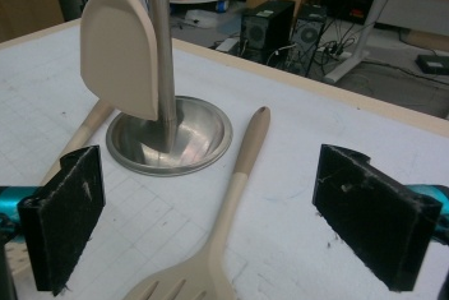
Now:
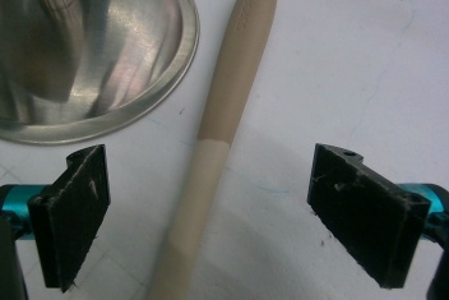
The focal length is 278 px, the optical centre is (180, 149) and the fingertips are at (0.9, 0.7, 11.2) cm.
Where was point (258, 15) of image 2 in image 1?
[260, 125]
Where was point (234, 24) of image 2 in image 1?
[249, 130]
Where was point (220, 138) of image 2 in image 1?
[242, 172]
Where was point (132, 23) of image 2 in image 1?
[197, 129]
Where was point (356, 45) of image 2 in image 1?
[313, 140]
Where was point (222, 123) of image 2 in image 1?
[244, 166]
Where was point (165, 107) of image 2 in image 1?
[216, 164]
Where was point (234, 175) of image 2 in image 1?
[251, 192]
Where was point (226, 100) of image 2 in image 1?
[245, 158]
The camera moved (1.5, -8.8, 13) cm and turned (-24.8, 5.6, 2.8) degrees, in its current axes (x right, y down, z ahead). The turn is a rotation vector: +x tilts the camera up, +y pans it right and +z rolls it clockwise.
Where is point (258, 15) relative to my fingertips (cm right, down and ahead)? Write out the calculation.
In image 1: (260, 125)
Lens distortion: small, but the shift is too small to rely on once the turn is undone
Estimated depth ≈ 13.9 cm
Right of the camera = (x − centre x) × depth / focal length = (258 − 180) × 13.9 / 278 = 3.9 cm
Down from the camera = (y − centre y) × depth / focal length = (15 − 149) × 13.9 / 278 = -6.7 cm
Offset = (right, down, depth) − fingertips = (3.9, -6.7, 13.9) − (0.9, 0.7, 11.2) = (3.0, -7.4, 2.7) cm
Would closing now pinch that exact spot? no
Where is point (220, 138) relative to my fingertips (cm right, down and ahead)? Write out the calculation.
In image 1: (242, 172)
Lens distortion: small
Corrected for the turn = (242, 172) rotated by (24.8, -5.6, -2.8) degrees = (215, 45)
Disparity in y = 45 − 138 = -93 px
Pixels from centre = 45 − 149 = -104 px
Depth = (focal length × move down − pixels from centre × move ahead) / disparity = (278 × (-8.8) − (-104) × 13) / (-93) = (-2446.4 − (-1352)) / (-93) = -1094.4 / (-93) = 11.8 cm
Right of the camera = (x − centre x) × depth / focal length = (220 − 180) × 11.8 / 278 = 1.7 cm
Down from the camera = (y − centre y) × depth / focal length = (138 − 149) × 11.8 / 278 = -0.5 cm
Offset = (right, down, depth) − fingertips = (1.7, -0.5, 11.8) − (0.9, 0.7, 11.2) = (0.8, -1.2, 0.6) cm
Would closing now pinch that exact spot? maybe
